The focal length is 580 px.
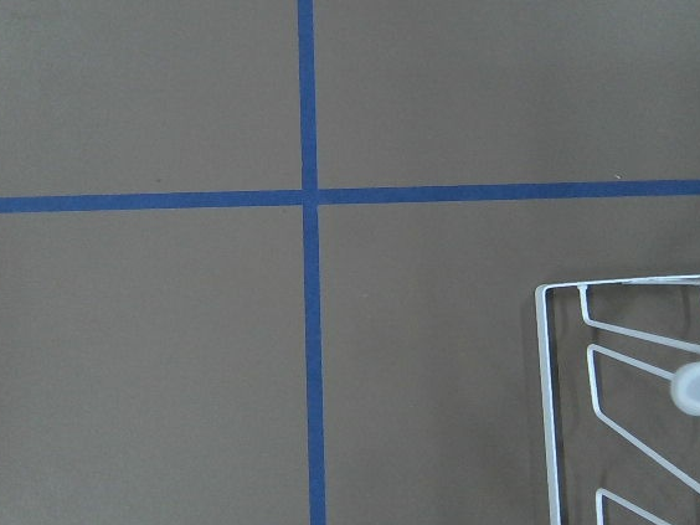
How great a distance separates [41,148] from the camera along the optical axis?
36.4 cm

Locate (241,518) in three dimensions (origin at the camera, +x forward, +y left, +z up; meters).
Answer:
(0.360, 0.068, -0.159)

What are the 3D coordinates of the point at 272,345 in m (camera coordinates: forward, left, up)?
(0.364, 0.049, -0.052)

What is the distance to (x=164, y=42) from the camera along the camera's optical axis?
1.204 ft

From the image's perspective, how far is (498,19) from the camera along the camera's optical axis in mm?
372

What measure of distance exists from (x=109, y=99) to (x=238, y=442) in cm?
23.3

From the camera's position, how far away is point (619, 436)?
14.42 inches

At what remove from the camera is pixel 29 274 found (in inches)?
14.24

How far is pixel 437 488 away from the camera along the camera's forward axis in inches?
14.31

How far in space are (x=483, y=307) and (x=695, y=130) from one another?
17.9 centimetres

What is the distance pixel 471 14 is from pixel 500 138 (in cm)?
8.3

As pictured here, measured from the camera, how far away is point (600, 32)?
373 millimetres

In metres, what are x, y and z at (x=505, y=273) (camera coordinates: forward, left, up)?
(0.368, -0.099, -0.007)

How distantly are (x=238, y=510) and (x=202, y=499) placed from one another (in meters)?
0.023

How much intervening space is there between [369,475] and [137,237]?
21.0cm

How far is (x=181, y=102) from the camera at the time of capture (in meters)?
0.366

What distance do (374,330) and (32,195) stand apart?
23.4cm

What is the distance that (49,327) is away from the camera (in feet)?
1.185
